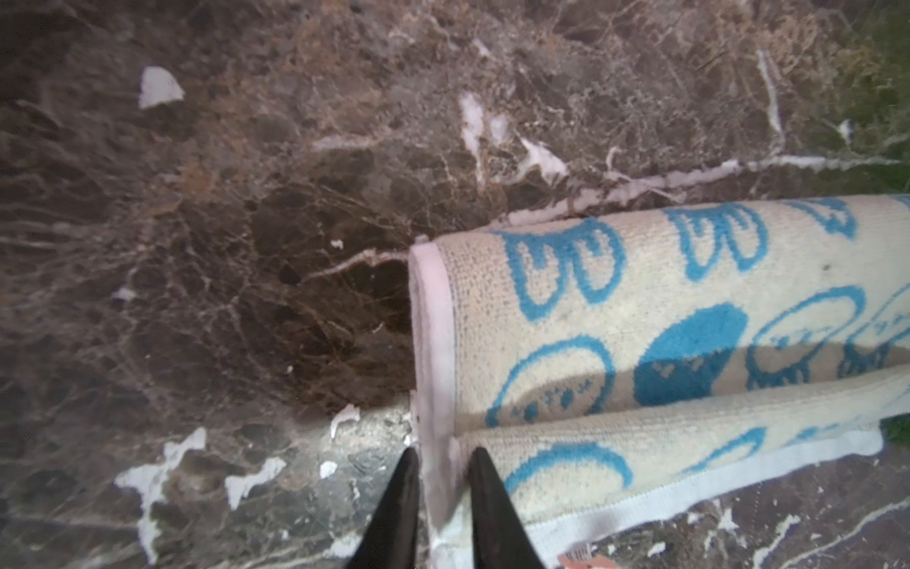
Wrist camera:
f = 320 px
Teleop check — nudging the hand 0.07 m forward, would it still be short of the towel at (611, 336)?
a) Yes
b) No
b
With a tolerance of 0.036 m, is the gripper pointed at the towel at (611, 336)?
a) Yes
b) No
b
